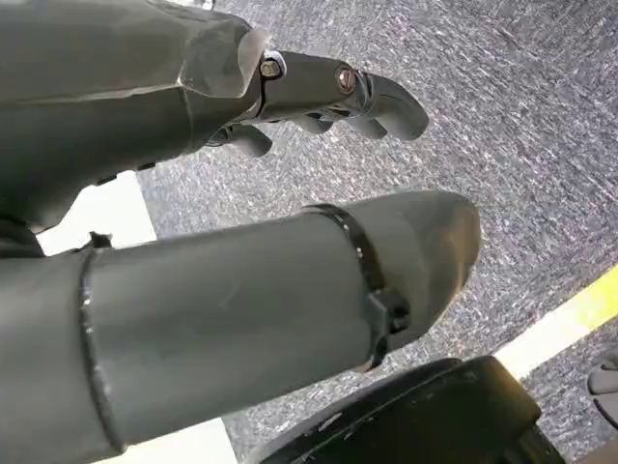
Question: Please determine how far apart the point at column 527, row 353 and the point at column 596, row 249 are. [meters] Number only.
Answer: 0.157

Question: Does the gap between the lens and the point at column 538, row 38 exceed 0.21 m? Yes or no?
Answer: Yes.

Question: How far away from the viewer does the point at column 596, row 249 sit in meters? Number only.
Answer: 0.466

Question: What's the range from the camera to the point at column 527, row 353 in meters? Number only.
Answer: 0.523

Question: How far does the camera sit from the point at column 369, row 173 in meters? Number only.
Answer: 0.727

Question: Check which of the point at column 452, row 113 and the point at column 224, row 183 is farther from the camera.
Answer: point at column 224, row 183

